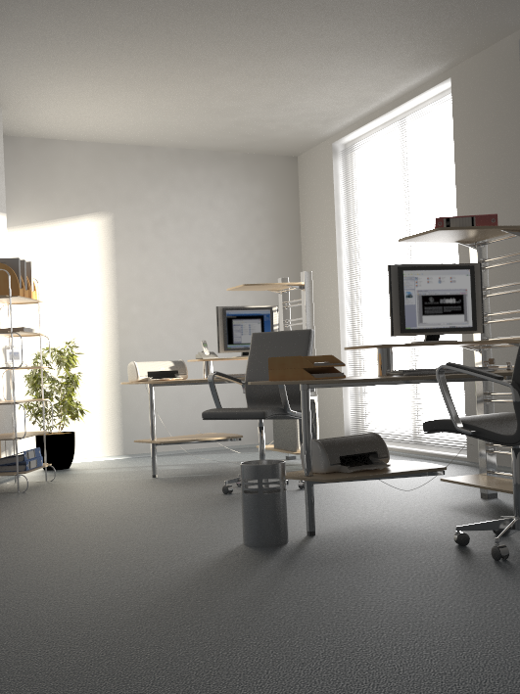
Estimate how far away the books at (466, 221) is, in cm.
465.2
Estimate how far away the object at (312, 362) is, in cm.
426.5
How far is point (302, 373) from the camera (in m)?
4.235
